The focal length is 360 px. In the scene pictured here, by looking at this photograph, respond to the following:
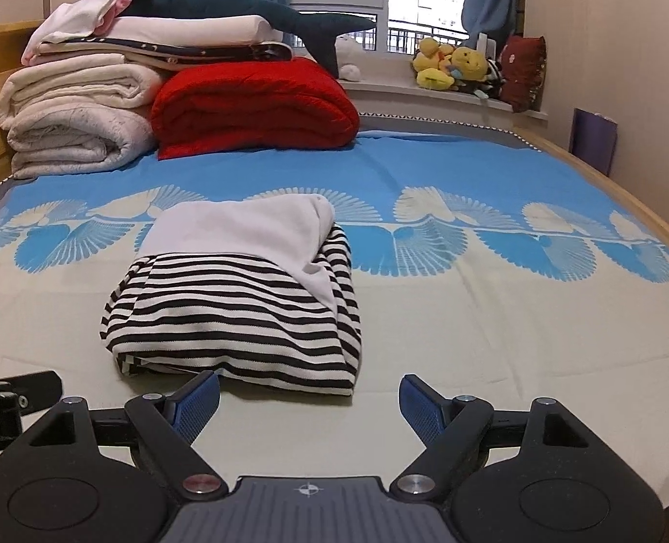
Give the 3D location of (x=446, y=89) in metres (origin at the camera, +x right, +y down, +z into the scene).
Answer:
(0.493, -0.791, 1.386)

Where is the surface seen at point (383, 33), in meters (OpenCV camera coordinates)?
(0.336, -1.525, 1.952)

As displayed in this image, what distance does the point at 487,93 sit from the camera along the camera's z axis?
4.747 feet

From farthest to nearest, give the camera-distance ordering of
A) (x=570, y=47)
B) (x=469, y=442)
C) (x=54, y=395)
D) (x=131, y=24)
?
(x=570, y=47)
(x=131, y=24)
(x=54, y=395)
(x=469, y=442)

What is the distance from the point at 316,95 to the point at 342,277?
0.694 meters

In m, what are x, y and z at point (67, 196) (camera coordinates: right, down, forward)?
(-0.669, -0.204, 0.727)

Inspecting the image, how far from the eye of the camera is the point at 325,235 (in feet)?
1.366

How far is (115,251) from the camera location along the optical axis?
525 millimetres

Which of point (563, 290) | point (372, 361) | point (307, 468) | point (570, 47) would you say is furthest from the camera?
point (570, 47)

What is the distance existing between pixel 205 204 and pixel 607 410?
1.817ft

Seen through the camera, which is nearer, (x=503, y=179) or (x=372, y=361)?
(x=372, y=361)

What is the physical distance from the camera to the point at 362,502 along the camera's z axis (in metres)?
0.050

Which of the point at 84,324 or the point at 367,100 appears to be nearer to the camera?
the point at 84,324

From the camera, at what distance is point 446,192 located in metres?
0.764

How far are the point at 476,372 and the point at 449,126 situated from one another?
1258mm

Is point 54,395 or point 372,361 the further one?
point 372,361

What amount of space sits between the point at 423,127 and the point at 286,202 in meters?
1.043

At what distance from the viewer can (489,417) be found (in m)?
0.079

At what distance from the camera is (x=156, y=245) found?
39.5 centimetres

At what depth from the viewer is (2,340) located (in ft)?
1.105

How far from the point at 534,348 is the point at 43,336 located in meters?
0.620

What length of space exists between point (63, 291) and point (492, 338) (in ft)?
1.940

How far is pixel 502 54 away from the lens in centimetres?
142.6
